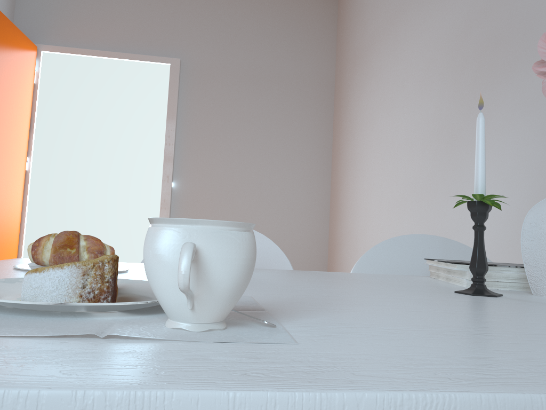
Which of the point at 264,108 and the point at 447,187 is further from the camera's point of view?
the point at 264,108

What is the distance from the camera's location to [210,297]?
0.29m

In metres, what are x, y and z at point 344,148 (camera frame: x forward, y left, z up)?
(3.12, -0.57, 0.34)

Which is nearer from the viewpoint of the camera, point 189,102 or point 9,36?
point 9,36

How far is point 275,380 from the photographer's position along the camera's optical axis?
0.20 metres

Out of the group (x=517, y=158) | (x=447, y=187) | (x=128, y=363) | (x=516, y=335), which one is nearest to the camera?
(x=128, y=363)

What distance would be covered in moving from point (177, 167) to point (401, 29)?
1.68 m

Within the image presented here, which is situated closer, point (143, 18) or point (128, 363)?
point (128, 363)

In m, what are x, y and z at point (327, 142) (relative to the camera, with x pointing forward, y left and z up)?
(3.40, -0.50, 0.41)

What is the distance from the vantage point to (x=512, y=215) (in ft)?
4.69

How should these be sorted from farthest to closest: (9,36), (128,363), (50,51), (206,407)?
(50,51)
(9,36)
(128,363)
(206,407)

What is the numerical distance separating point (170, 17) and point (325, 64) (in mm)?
1153

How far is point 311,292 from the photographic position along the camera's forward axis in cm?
58

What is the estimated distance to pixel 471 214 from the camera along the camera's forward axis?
27.0 inches

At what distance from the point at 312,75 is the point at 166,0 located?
1159 mm

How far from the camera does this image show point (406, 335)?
1.07 feet

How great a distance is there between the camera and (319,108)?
11.2ft

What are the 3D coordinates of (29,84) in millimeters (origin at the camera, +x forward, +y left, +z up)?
(3029, 1473, 740)

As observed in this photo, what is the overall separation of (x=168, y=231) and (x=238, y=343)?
0.26 feet

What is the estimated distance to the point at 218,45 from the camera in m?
3.35

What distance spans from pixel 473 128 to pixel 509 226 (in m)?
0.40

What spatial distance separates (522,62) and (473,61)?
10.9 inches

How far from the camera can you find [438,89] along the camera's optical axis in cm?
193
